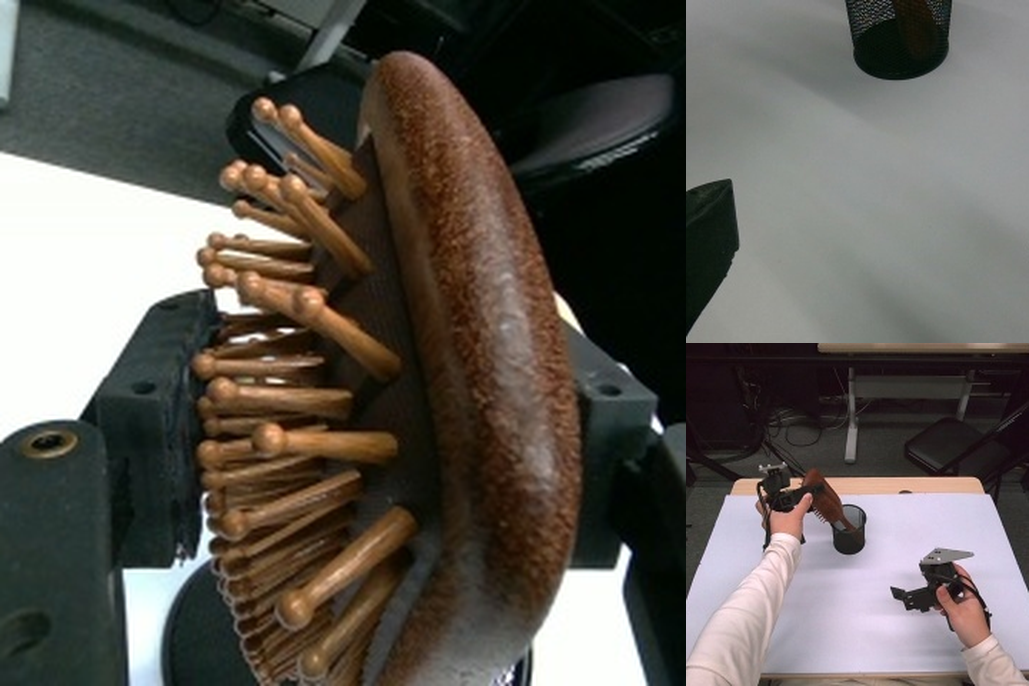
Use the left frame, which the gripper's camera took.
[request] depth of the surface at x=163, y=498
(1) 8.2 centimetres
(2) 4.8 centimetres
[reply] 1
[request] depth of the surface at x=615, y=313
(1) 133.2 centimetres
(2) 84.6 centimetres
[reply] 1
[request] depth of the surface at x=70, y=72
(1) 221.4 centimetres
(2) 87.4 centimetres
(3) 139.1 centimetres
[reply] 3
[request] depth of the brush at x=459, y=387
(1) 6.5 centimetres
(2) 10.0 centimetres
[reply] 1
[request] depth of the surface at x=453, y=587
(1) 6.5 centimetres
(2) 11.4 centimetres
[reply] 1
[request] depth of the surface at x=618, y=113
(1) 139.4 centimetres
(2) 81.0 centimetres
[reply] 2
